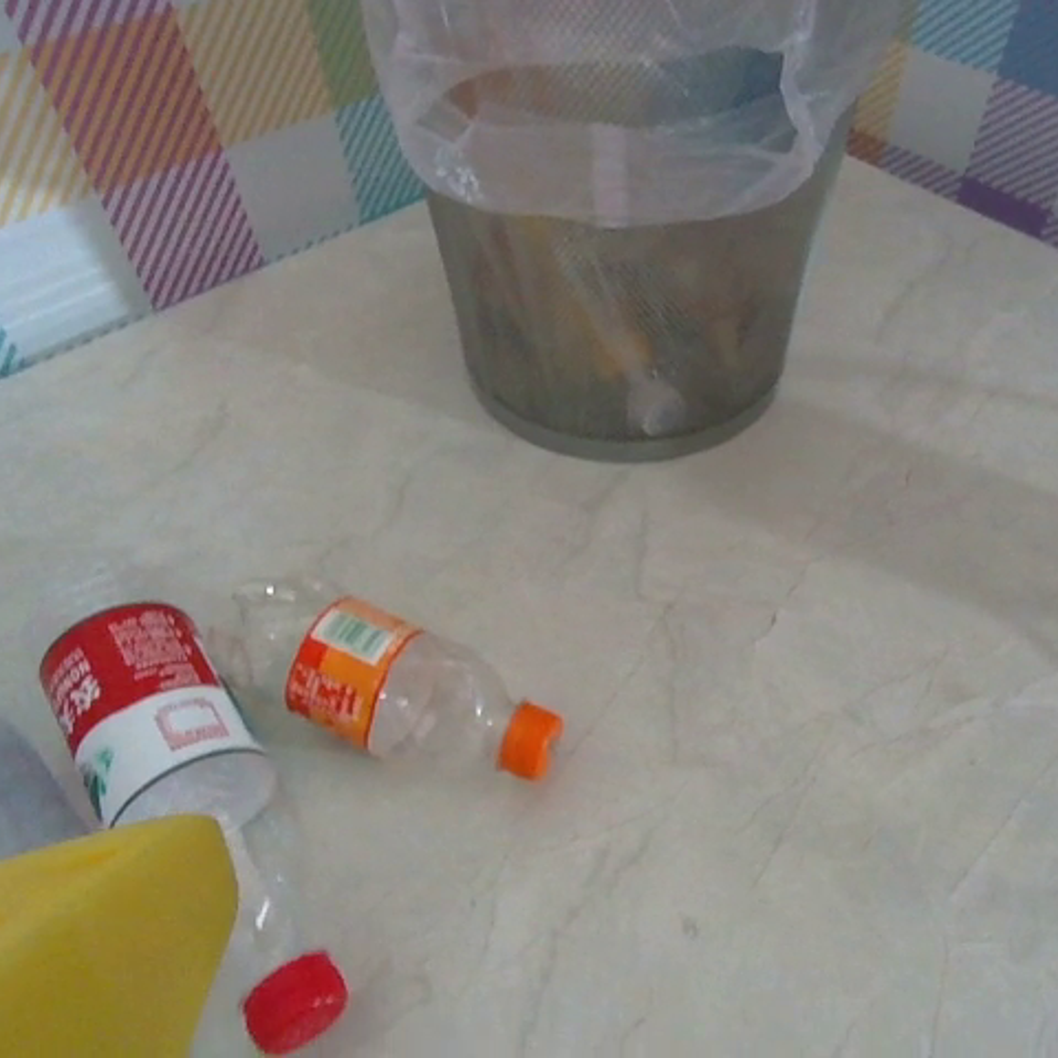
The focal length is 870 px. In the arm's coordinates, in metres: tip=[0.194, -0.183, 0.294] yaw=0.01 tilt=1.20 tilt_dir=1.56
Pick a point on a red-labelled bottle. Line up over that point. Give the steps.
Red-labelled bottle: at (153, 706)
Going straight down, the gripper lands: below the image
Error right in the image ~ -0.190 m
Error up in the image ~ 0.142 m
Image right, in the arm's axes = (cos(yaw), sin(yaw)) = (cos(0.01), sin(0.01)) = (1.000, 0.010)
Image up, in the arm's axes = (-sin(yaw), cos(yaw)) = (-0.010, 1.000)
Move = error right * image right + error up * image up = -0.190 * (1.000, 0.010) + 0.142 * (-0.010, 1.000) = (-0.191, 0.140) m
Goal = tip + move = (0.194, -0.183) + (-0.191, 0.140) = (0.003, -0.043) m
Length of the move = sqrt((-0.191)**2 + 0.140**2) = 0.237 m
Lined up before the move (within 0.02 m)? 0.237 >= 0.02, so no
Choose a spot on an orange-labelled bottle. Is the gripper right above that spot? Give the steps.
Orange-labelled bottle: at (397, 684)
Going straight down, the gripper lands: below the image
Error right in the image ~ -0.098 m
Error up in the image ~ 0.159 m
Image right, in the arm's axes = (cos(yaw), sin(yaw)) = (cos(0.01), sin(0.01)) = (1.000, 0.010)
Image up, in the arm's axes = (-sin(yaw), cos(yaw)) = (-0.010, 1.000)
Move = error right * image right + error up * image up = -0.098 * (1.000, 0.010) + 0.159 * (-0.010, 1.000) = (-0.100, 0.158) m
Goal = tip + move = (0.194, -0.183) + (-0.100, 0.158) = (0.094, -0.025) m
Length of the move = sqrt((-0.100)**2 + 0.158**2) = 0.187 m
Lined up (within 0.02 m)? 0.187 >= 0.02, so no
